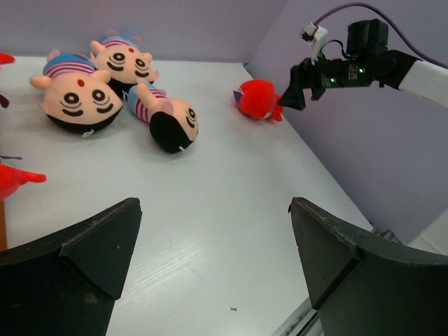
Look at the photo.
### Considering only the red toy at pixel (12, 178) and the plush toy at pixel (80, 103), is the red toy at pixel (12, 178) in the background or the foreground?
1. the foreground 2. the background
1

### With two side-by-side cameras at this spot, which would have the bigger pixel offset between views: the plush toy at pixel (80, 103) or the red toy at pixel (12, 178)?
1. the plush toy 2. the red toy
2

### If the camera swivels sideways, in which direction, left or right, is the plush toy at pixel (80, 103) lost before it is ever centred?
1. right 2. left
1

